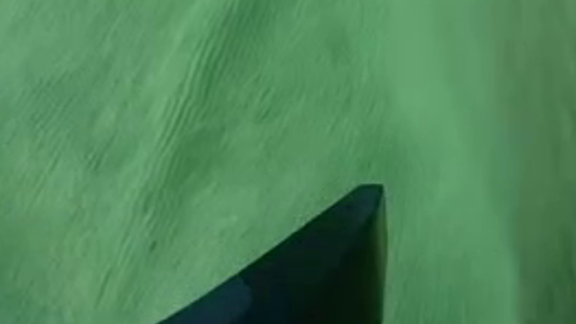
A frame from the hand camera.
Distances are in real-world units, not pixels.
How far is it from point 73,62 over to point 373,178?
80 millimetres
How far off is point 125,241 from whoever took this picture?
164 millimetres
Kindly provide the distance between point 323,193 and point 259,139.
21 millimetres
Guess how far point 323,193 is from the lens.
162 millimetres
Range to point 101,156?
174 millimetres
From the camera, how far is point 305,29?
181 millimetres
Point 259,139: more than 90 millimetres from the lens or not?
yes
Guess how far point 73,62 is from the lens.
186 millimetres
